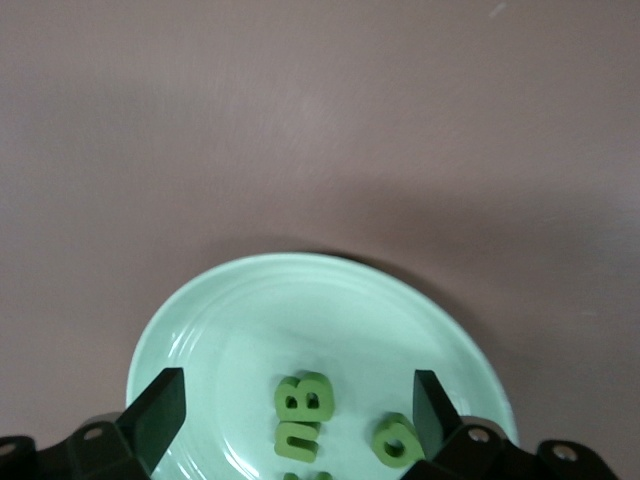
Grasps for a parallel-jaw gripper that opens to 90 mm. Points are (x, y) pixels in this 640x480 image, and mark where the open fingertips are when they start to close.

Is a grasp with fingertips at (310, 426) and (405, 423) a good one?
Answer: No

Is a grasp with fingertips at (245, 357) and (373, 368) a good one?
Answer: No

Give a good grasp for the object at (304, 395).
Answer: [[294, 356], [311, 471]]

